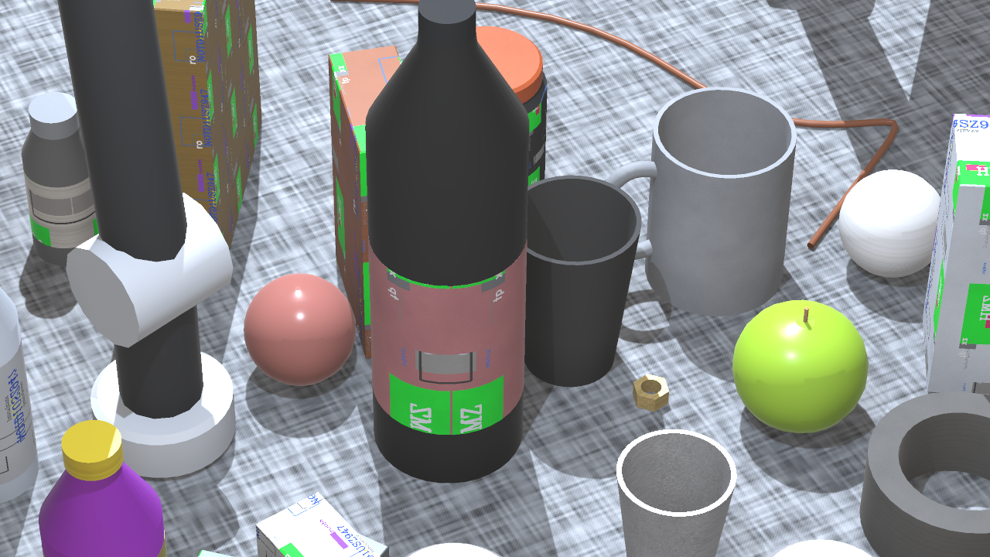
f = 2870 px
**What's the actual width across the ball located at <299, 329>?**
0.07 m

